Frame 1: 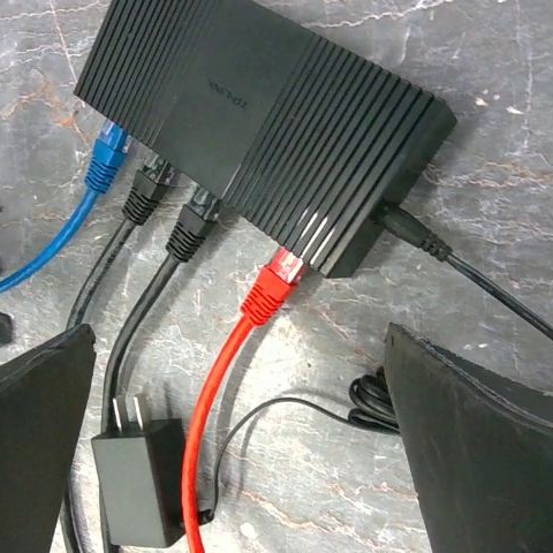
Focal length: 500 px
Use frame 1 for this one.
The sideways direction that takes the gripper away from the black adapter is right.
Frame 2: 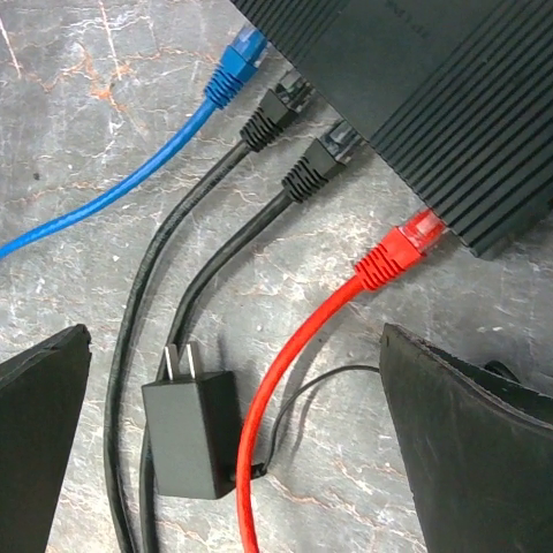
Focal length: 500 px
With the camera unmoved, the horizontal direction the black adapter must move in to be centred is right.
